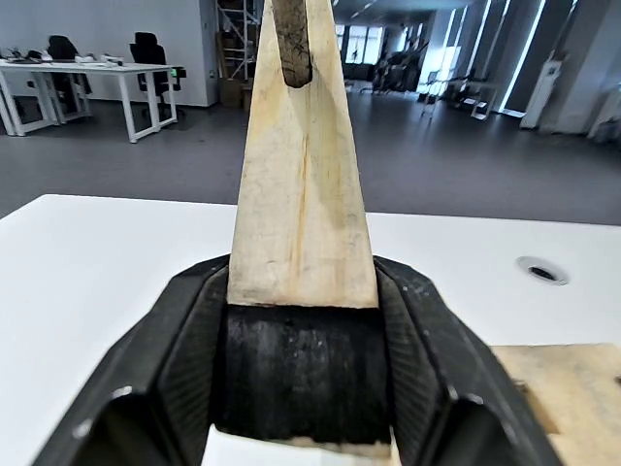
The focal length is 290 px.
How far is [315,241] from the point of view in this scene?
0.266ft

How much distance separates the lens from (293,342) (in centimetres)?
7.1

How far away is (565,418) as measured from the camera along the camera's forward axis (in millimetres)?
185

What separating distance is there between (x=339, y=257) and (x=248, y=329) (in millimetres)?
29

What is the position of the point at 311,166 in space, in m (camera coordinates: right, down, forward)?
(0.000, -0.026, 0.092)

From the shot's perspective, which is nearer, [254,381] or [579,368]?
[254,381]

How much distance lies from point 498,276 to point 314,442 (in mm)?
368

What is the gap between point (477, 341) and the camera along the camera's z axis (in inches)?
2.23

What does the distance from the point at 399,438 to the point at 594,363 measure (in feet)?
0.847

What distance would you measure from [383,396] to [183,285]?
0.172ft

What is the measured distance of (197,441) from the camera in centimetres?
6.1

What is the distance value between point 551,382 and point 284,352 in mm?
233

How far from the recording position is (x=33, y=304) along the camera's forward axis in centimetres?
26.7

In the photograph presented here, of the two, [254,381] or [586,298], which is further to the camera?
[586,298]

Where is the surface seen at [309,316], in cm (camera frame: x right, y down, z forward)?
(0.0, 1.7, 7.3)

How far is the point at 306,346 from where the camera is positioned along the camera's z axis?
0.071 meters

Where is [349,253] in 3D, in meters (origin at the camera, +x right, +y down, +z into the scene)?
(0.011, 0.002, 0.079)

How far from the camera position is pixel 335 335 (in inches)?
2.81

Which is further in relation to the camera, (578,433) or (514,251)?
(514,251)

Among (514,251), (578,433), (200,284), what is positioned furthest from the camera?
(514,251)

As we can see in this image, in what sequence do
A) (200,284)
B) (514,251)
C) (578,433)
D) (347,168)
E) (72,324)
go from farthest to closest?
(514,251) → (72,324) → (578,433) → (347,168) → (200,284)

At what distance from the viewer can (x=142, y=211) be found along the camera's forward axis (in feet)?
1.378

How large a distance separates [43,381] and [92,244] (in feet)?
0.603
